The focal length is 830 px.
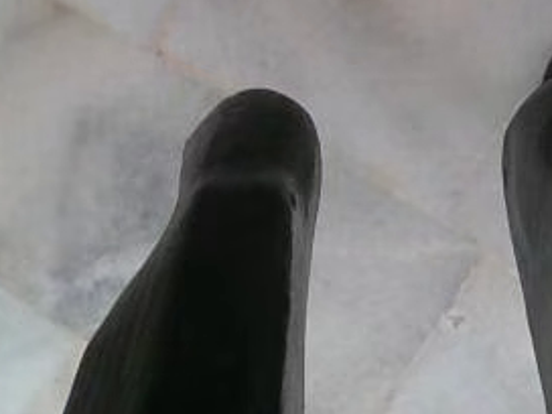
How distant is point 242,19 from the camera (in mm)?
624

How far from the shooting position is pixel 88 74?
663 mm

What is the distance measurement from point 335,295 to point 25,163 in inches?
10.62

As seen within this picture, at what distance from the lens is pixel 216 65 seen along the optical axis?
638mm

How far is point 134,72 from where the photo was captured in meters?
0.654

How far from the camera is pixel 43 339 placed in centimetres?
72.7

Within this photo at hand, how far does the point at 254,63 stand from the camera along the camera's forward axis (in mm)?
630

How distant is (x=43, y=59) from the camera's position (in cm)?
66.9

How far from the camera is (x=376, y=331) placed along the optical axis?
0.658 metres

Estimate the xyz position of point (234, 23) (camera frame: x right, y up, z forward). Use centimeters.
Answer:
(-3.1, 13.9, 62.6)

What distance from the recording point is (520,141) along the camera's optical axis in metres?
0.097

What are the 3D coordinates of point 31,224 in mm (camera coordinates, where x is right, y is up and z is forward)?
(-196, -11, 705)

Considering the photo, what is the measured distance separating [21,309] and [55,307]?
0.100 feet

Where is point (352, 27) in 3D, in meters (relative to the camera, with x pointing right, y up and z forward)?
(0.056, 0.133, 0.606)
